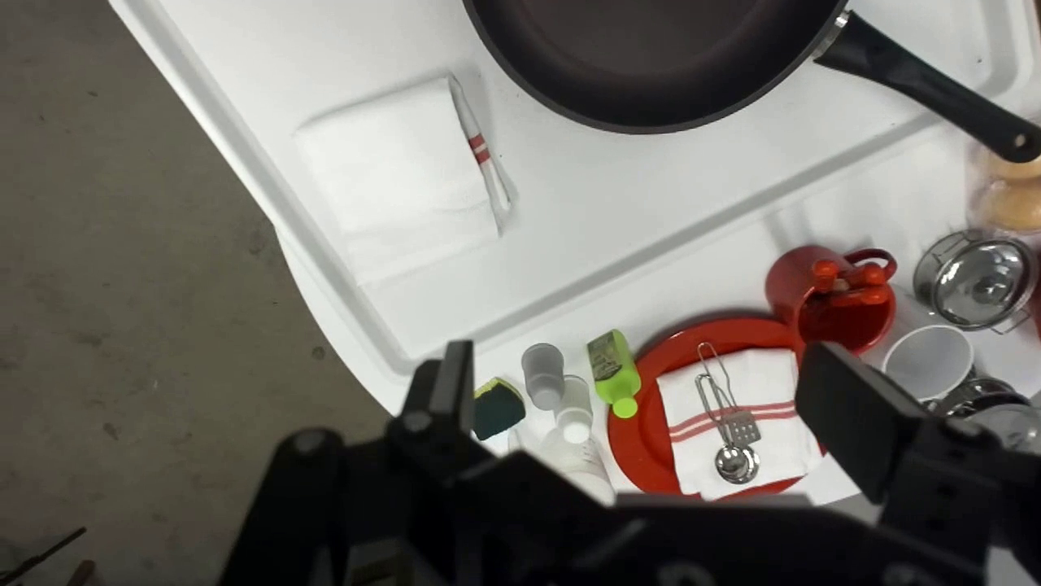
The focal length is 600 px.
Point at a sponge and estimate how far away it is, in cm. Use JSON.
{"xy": [498, 407], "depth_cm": 65.6}
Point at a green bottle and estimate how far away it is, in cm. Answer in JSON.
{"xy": [615, 370], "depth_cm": 56.8}
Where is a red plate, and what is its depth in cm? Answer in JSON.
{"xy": [630, 443], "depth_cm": 67.8}
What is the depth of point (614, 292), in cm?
61.2
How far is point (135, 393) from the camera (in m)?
1.46
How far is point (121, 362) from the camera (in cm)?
141.7
